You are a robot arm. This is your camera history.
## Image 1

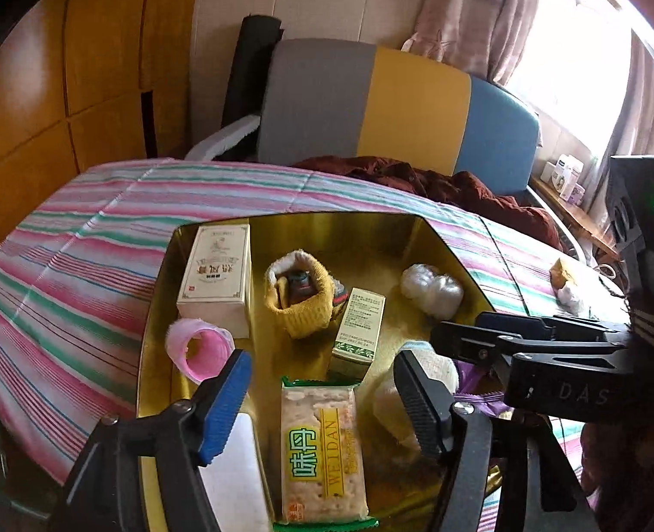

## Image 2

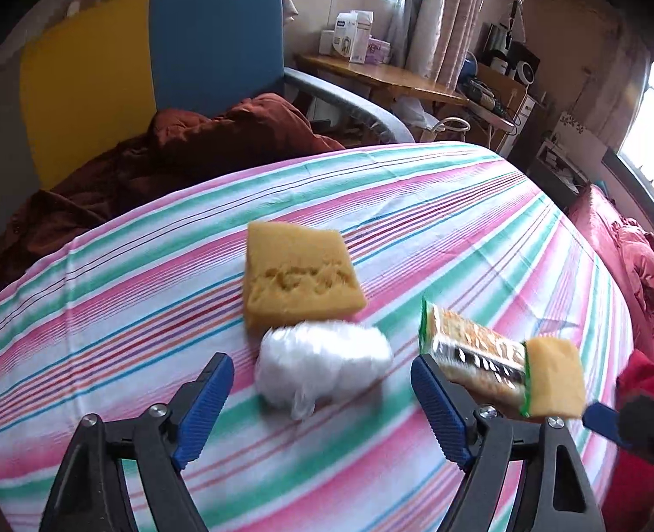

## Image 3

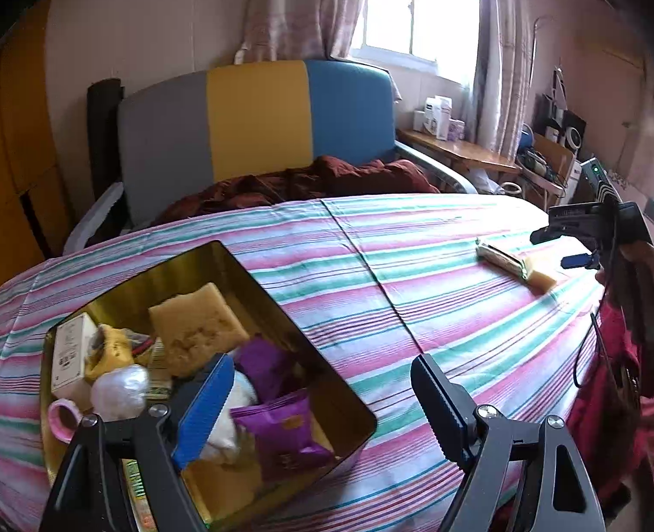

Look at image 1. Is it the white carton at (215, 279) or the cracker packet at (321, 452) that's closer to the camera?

It looks like the cracker packet is nearer.

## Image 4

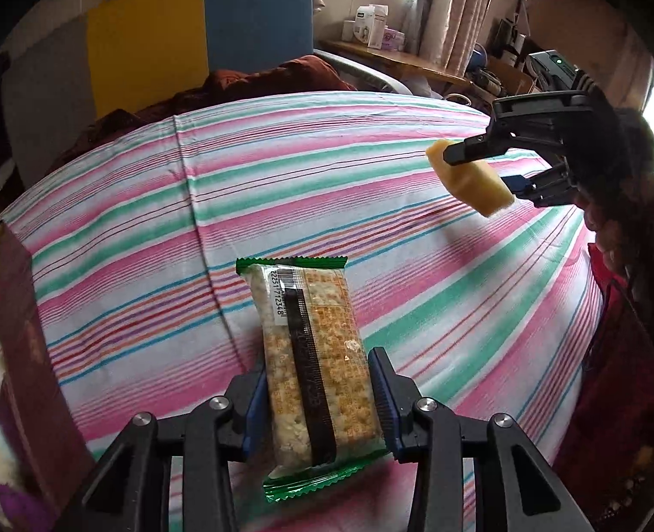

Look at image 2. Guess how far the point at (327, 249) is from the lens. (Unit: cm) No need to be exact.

It's 17 centimeters away.

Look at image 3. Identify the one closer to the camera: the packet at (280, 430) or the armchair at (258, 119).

The packet, by the look of it.

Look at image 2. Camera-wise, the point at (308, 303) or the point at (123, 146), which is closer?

Should be the point at (308, 303).

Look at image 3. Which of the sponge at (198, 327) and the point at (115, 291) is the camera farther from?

The point at (115, 291) is further.

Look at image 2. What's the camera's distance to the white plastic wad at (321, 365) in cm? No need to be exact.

12 centimeters or so.

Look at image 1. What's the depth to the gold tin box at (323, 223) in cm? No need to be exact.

Maybe 28 centimeters.

